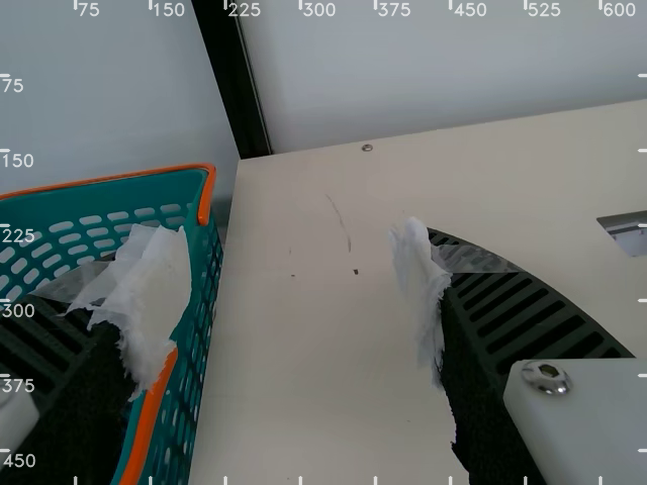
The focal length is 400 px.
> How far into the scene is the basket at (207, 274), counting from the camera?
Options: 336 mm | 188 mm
336 mm
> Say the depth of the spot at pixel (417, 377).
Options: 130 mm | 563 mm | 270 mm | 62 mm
270 mm
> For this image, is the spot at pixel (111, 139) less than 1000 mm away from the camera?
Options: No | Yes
Yes
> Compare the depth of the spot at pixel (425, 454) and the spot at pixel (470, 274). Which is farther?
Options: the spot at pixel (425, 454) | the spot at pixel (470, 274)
the spot at pixel (425, 454)
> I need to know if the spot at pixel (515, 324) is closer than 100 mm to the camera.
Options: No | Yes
Yes
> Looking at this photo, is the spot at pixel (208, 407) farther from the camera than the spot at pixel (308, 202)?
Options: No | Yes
No
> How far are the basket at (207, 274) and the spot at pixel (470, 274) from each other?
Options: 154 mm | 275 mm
275 mm
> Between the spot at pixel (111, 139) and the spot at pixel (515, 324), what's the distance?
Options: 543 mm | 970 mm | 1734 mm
543 mm
